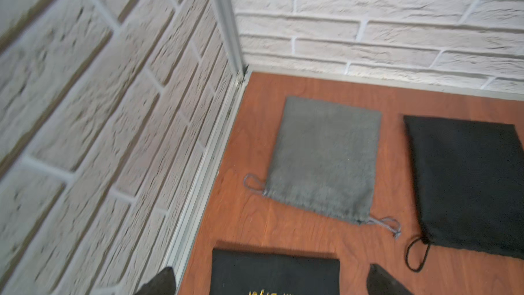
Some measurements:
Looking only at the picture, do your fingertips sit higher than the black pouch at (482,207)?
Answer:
no
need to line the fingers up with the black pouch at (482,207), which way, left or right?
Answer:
right
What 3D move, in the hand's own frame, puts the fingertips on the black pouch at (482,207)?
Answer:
35.7 cm to the right, then 12.7 cm down, then 19.8 cm forward
